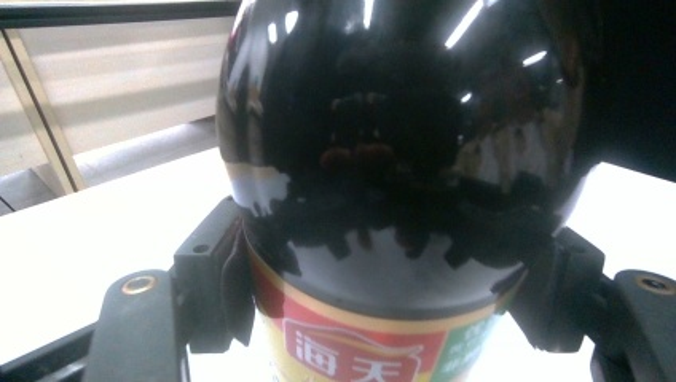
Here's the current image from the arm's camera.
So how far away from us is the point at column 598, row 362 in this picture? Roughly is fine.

6 centimeters

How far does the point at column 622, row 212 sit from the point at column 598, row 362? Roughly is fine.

33 centimeters

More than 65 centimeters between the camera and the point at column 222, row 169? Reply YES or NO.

NO

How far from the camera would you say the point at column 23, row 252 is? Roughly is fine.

26 centimeters

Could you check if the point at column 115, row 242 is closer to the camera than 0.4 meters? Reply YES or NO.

YES

